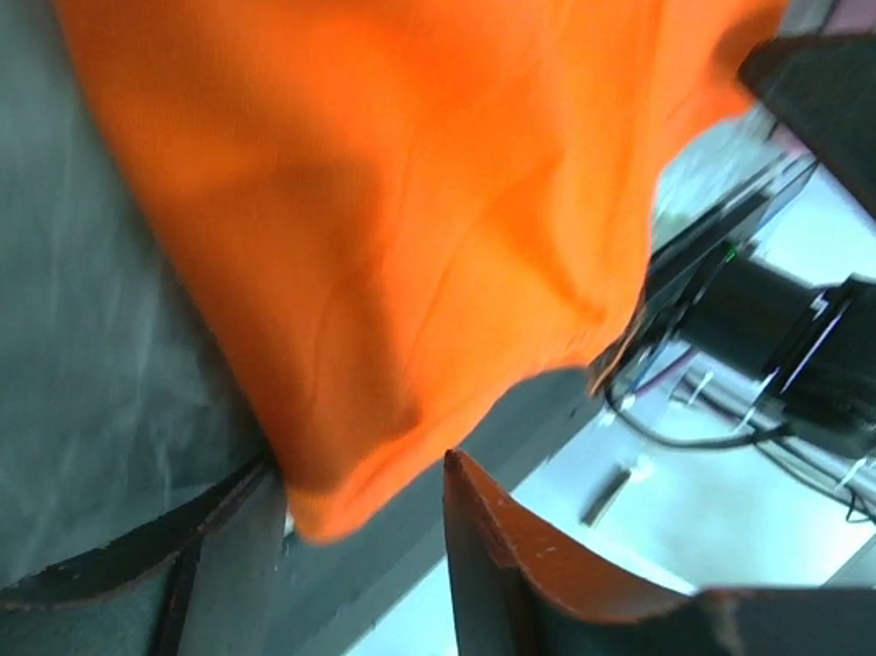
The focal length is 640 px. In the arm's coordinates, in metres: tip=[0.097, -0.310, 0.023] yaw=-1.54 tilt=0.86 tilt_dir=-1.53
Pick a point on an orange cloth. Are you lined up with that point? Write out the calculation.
Orange cloth: at (394, 182)
Going straight down, the gripper lands at: (361, 460)
Gap right in the picture ~ 0.015 m
Gap up in the picture ~ 0.065 m
Picture right, in the arm's axes = (cos(yaw), sin(yaw)) = (cos(-1.54), sin(-1.54)) = (0.031, -1.000)
Picture up, in the arm's axes = (-sin(yaw), cos(yaw)) = (1.000, 0.031)
Move = gap right * picture right + gap up * picture up = 0.015 * (0.031, -1.000) + 0.065 * (1.000, 0.031) = (0.065, -0.013) m
New position = tip + move = (0.097, -0.310) + (0.065, -0.013) = (0.162, -0.323) m
Length of the move = sqrt(0.065**2 + (-0.013)**2) = 0.066 m
Lined up (within 0.02 m)? 0.066 >= 0.02, so no
